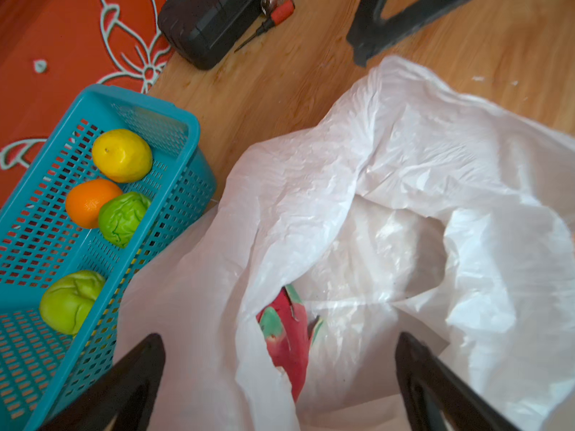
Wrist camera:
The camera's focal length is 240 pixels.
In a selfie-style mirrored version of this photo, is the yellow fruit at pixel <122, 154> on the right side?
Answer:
yes
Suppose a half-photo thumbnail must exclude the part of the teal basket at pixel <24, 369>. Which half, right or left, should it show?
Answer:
right
